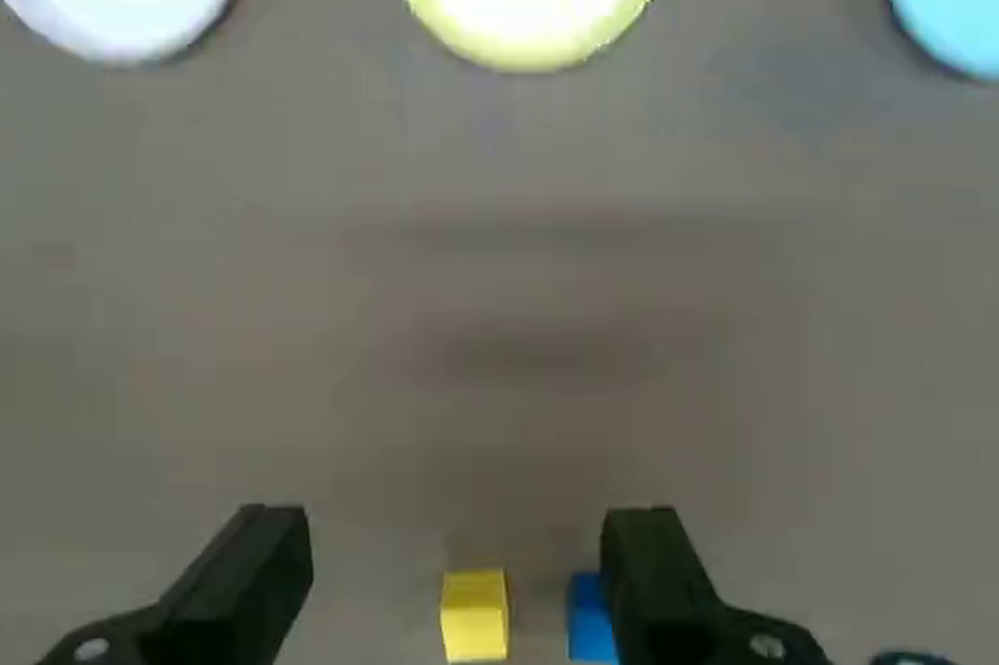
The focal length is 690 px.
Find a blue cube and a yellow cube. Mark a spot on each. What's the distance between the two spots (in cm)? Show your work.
Blue cube: pixel (591, 630), depth: about 52.8 cm
Yellow cube: pixel (472, 603), depth: about 53.0 cm
Difference in the image plane: about 9.4 cm
Depth difference = 53.0 - 52.8 = 0.2 cm
Total distance = sqrt(difference in the image plane^2 + depth difference^2) = sqrt(9.4^2 + 0.2^2) = 9.4 cm
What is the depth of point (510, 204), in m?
0.489
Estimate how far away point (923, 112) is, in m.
0.461
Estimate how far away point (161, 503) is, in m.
0.569
